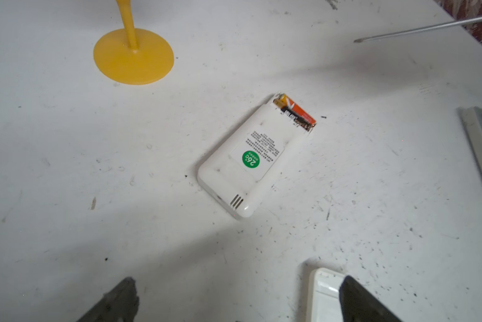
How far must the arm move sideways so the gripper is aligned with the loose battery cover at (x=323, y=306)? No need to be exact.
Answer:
6 centimeters to the right, roughly.
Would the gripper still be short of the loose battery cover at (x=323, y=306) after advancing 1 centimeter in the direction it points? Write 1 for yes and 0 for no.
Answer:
1
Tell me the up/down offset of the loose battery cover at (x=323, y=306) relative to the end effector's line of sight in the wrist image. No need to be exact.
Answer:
7 centimeters down in the tool frame.
